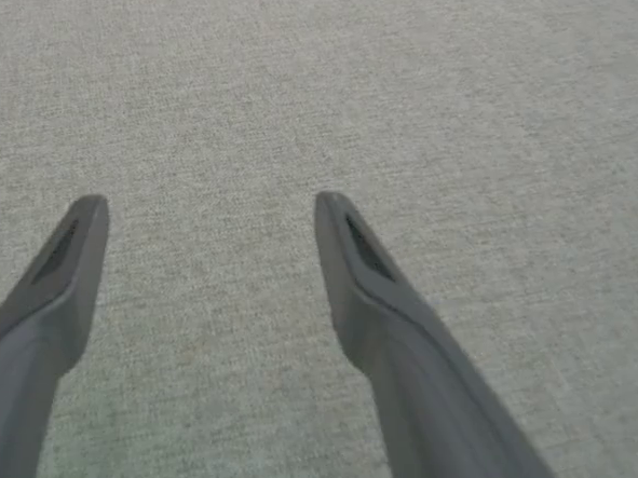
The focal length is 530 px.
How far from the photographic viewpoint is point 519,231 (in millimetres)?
164

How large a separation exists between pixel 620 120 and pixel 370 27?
9.5 cm

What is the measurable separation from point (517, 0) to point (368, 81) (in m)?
0.100

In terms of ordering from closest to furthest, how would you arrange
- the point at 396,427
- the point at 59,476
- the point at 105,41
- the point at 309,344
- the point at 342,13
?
the point at 396,427, the point at 59,476, the point at 309,344, the point at 105,41, the point at 342,13

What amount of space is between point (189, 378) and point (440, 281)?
70 millimetres

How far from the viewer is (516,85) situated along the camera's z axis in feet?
0.680

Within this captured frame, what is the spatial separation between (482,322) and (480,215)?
0.035 metres

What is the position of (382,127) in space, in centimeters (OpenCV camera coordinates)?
(2.1, -3.8, 18.5)

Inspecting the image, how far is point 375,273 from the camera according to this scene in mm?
88

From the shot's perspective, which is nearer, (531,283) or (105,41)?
(531,283)

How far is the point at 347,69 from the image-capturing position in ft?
0.670

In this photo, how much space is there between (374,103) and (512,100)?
4.8cm

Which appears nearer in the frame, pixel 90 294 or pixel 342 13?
pixel 90 294

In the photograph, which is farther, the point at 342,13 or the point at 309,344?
the point at 342,13

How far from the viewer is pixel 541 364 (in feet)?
0.467

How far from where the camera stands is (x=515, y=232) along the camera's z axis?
0.164 m

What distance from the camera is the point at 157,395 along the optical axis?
0.122 metres

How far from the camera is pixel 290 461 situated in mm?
120

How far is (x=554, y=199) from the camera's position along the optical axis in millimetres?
174

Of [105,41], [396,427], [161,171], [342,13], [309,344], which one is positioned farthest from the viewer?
[342,13]

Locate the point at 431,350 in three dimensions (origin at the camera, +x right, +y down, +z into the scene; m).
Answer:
(0.014, 0.014, 0.077)

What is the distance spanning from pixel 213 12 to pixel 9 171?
121 mm

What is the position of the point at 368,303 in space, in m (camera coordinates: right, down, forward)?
(0.007, 0.009, 0.084)
